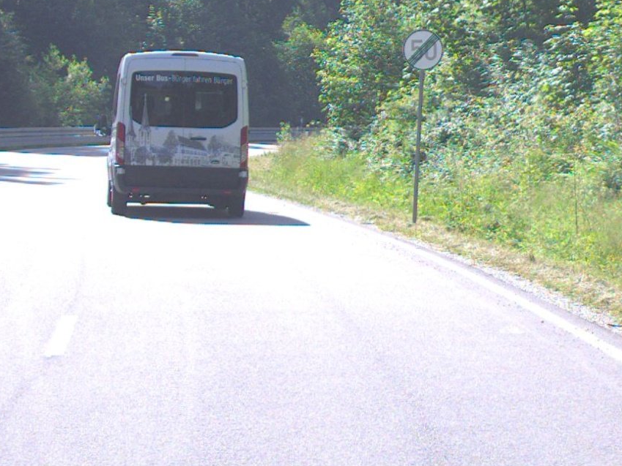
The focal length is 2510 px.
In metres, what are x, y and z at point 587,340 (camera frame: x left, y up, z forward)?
(-1.89, -0.73, 17.16)

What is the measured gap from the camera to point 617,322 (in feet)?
61.2

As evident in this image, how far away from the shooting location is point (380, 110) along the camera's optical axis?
219ft

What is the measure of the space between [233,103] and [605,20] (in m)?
8.56

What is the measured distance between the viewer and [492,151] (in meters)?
45.9

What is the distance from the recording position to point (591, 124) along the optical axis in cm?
3964

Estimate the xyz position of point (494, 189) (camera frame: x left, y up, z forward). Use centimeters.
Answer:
(-294, 69, 4004)

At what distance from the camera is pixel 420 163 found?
50.0m

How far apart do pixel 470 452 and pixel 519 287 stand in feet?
35.6

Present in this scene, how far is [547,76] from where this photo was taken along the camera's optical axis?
46724mm

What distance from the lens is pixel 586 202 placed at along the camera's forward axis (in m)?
34.0

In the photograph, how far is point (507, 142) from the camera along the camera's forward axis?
46.1 meters

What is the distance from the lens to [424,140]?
188 feet

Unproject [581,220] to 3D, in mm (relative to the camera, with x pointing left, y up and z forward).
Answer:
(-3408, 155, 31585)
